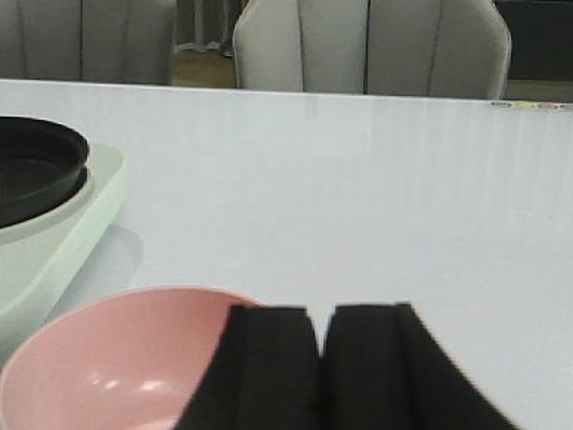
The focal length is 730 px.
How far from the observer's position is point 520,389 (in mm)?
422

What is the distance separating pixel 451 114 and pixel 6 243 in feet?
1.926

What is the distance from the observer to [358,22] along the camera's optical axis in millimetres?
1336

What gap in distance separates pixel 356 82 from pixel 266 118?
0.561 m

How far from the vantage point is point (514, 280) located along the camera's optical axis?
0.531 meters

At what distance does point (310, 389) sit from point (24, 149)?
51.8 cm

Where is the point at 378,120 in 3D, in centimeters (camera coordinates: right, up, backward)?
(10.9, 11.2, -85.0)

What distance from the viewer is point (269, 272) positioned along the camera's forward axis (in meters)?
0.533

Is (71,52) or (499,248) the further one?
(71,52)

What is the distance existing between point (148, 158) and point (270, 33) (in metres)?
0.620

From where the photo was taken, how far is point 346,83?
1358 millimetres

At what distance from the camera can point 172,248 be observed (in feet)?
1.837

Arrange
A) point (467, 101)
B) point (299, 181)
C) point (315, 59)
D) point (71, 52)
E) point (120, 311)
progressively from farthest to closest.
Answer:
1. point (71, 52)
2. point (315, 59)
3. point (467, 101)
4. point (299, 181)
5. point (120, 311)

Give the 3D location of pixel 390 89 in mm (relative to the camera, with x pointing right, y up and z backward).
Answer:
(196, 236, -1351)

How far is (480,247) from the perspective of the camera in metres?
0.574

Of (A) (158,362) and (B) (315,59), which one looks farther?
(B) (315,59)

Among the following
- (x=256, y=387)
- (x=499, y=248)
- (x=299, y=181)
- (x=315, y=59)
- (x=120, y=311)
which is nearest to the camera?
(x=256, y=387)

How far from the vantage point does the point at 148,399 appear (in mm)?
376

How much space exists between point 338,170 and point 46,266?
13.89 inches

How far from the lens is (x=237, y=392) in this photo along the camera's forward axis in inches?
3.59

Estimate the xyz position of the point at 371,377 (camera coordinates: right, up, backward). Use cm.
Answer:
(1.1, -2.1, -9.5)

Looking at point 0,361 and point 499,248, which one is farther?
point 499,248

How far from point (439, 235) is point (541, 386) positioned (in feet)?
0.610
